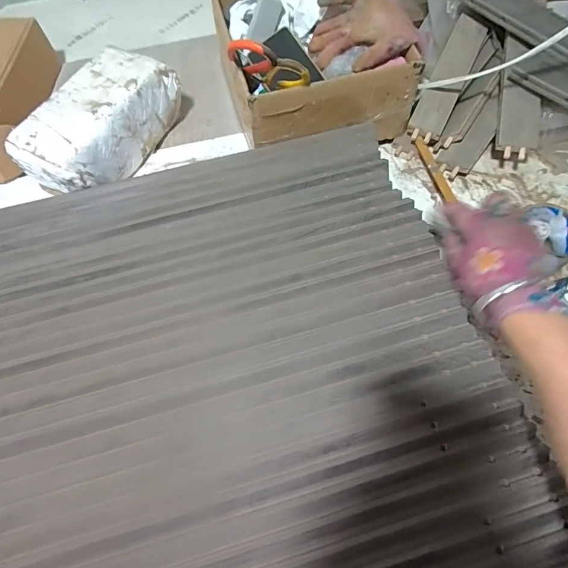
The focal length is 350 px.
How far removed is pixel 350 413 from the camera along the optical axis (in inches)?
13.92

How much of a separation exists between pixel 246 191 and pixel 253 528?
1.222 feet

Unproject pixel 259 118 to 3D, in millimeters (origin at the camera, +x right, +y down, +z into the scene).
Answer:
(-34, -226, 486)

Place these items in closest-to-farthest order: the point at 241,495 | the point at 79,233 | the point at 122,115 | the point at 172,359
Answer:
1. the point at 241,495
2. the point at 172,359
3. the point at 79,233
4. the point at 122,115

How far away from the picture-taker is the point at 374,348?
380mm

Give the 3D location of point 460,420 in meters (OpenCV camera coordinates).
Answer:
(0.174, 0.135, 0.349)

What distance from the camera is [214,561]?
302mm

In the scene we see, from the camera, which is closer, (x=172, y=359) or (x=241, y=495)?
(x=241, y=495)

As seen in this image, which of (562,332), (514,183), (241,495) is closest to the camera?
(562,332)

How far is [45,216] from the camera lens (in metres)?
0.46

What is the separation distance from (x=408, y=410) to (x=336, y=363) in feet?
0.27

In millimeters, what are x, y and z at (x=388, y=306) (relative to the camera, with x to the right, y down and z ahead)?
(118, 26, 401)

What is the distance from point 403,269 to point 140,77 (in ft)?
1.50

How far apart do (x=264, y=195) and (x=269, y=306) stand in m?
0.15

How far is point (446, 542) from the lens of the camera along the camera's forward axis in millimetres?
307

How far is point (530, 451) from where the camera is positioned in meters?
0.33

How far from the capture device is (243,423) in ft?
1.14

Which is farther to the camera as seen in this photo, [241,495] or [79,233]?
[79,233]

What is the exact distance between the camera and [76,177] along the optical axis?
0.47m

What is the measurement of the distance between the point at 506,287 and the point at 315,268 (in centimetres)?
19.2

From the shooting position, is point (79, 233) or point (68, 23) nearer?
point (79, 233)

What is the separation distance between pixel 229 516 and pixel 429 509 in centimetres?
17.9

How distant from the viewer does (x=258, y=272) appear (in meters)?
0.42
